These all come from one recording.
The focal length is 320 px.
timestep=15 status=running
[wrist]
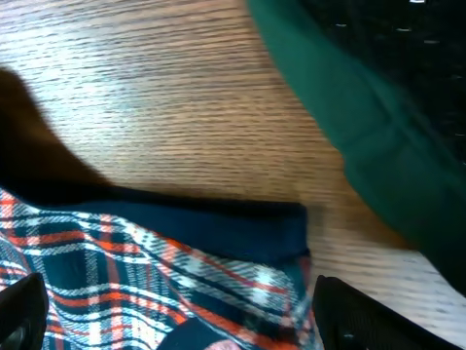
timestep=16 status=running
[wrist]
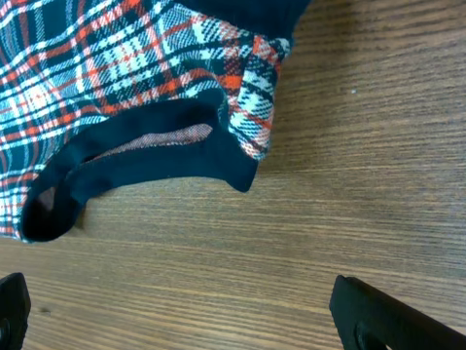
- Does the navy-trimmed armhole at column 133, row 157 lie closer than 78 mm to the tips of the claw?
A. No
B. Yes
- A
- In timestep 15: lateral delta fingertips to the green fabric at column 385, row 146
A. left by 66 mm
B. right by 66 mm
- B
